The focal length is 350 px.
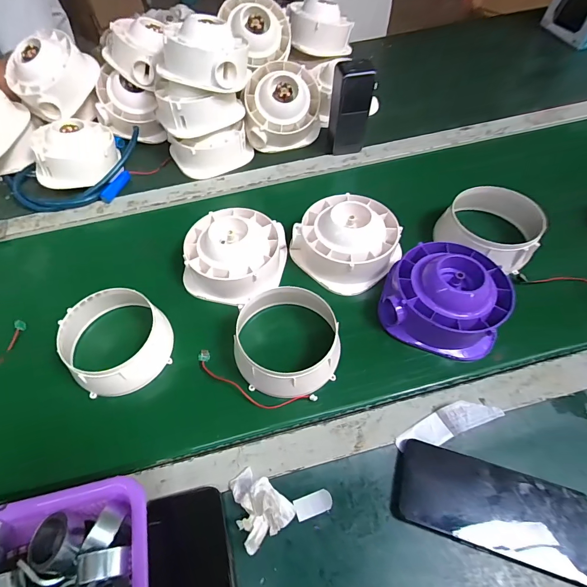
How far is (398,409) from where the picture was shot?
0.381m

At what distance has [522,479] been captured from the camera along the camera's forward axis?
339 millimetres

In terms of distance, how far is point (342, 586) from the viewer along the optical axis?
0.294 meters

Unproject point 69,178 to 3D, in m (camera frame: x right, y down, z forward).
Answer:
(-0.373, -0.190, 0.554)

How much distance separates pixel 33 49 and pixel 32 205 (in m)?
0.244

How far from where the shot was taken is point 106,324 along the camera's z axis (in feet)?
1.437

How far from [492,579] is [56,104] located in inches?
33.05

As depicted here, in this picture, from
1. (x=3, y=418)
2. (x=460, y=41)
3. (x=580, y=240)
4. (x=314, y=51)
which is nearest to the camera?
(x=3, y=418)

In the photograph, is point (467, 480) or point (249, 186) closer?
point (467, 480)

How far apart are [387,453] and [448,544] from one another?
3.40 inches

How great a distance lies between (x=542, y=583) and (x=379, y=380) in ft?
0.848

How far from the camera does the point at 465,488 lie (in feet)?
1.096

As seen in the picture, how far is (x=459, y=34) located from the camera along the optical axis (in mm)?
1035

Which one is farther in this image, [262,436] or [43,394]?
[43,394]

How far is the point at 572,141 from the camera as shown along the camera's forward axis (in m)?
0.830

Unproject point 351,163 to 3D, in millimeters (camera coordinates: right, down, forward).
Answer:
(100, -232, 648)

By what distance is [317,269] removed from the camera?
0.489 m

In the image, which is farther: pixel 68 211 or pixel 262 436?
pixel 68 211

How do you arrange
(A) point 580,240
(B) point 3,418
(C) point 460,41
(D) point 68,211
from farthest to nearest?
(C) point 460,41 → (A) point 580,240 → (D) point 68,211 → (B) point 3,418

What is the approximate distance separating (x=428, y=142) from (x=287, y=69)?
283 millimetres

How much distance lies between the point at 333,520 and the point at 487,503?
14.0 cm

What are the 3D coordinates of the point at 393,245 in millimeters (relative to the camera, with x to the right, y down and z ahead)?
(129, -62, 478)

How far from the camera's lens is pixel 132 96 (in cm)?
59.9
